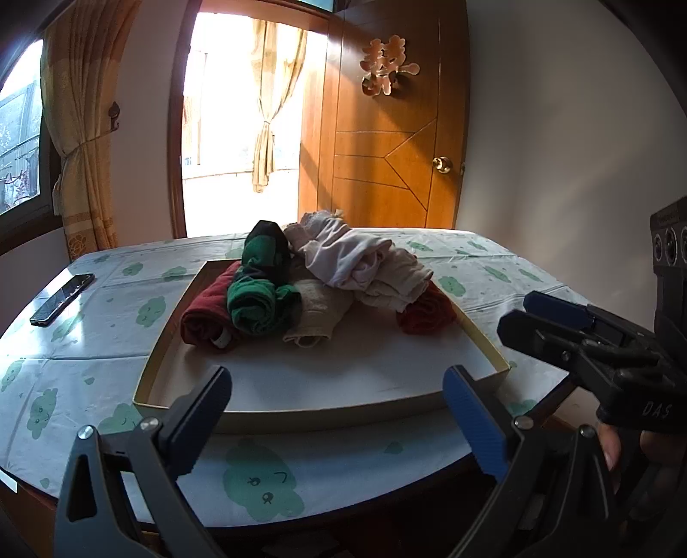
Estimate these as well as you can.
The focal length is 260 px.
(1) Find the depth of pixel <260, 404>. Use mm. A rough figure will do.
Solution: 185
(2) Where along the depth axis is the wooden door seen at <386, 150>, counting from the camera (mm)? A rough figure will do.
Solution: 998
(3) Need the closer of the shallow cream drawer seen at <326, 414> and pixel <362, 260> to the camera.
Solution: shallow cream drawer seen at <326, 414>
